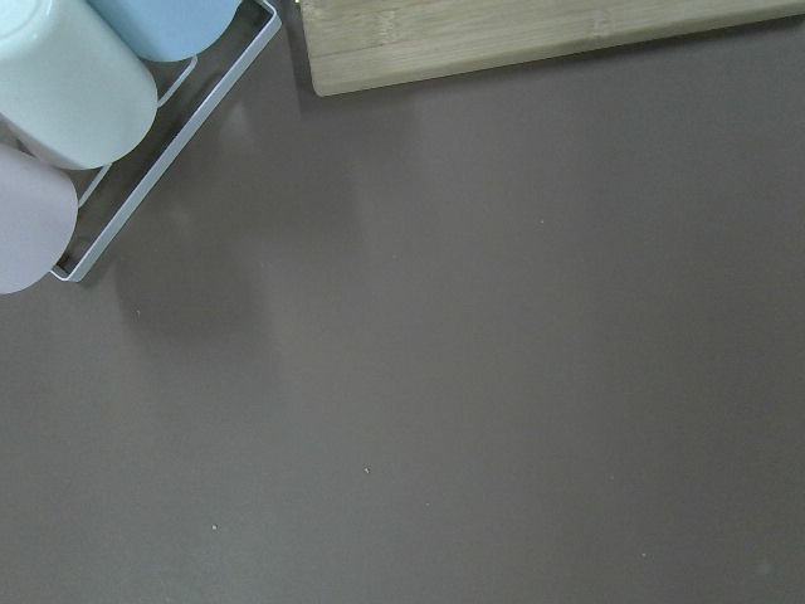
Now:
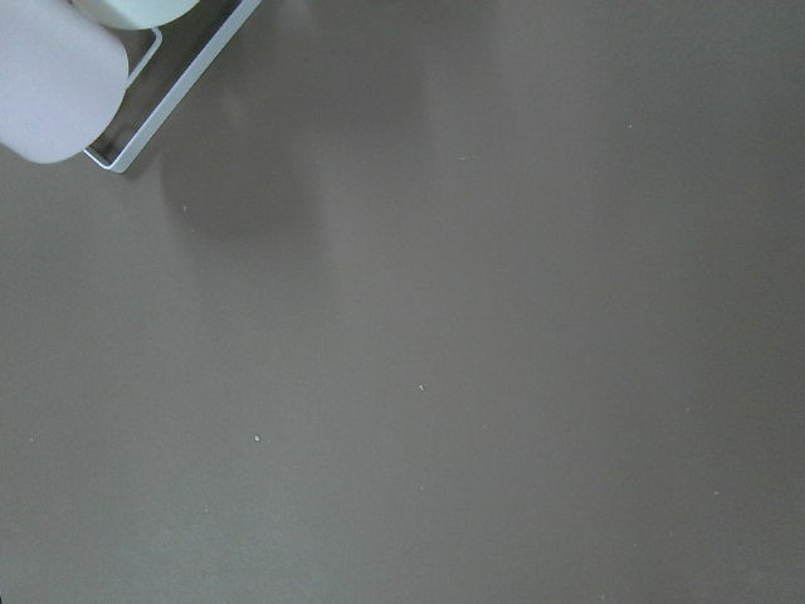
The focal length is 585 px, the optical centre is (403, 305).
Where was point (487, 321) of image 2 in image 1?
[425, 404]
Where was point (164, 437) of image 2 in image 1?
[124, 530]
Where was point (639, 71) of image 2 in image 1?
[547, 173]
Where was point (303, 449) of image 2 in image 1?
[258, 535]
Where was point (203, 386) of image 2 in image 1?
[160, 479]
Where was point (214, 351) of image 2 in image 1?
[170, 445]
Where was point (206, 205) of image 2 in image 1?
[159, 308]
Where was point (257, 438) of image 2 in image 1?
[214, 527]
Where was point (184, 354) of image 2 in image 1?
[141, 449]
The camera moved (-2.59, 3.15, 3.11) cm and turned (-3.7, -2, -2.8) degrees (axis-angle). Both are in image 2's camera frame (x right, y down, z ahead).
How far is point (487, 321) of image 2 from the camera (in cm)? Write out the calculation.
In image 1: (425, 404)
Lens distortion: small
Corrected for the turn = (425, 404) rotated by (3.7, 2, 2.8) degrees = (441, 367)
Shift in x = 441 − 487 = -46 px
Pixels from centre = 441 − 403 = 38 px
Depth = (focal length × move right − pixels from centre × move ahead) / shift = (585 × (-2.59) − 38 × 3.11) / (-46) = (-1515.15 − 118.18) / (-46) = -1633.33 / (-46) = 35.5 cm
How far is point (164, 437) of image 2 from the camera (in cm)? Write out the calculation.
In image 1: (124, 530)
Lens distortion: small
Corrected for the turn = (124, 530) rotated by (3.7, 2, 2.8) degrees = (145, 472)
Shift in y = 472 − 437 = 35 px
Pixels from centre = 472 − 305 = 167 px
Depth = (focal length × move down − pixels from centre × move ahead) / shift = (585 × 3.15 − 167 × 3.11) / 35 = (1842.75 − 519.37) / 35 = 1323.38 / 35 = 37.8 cm
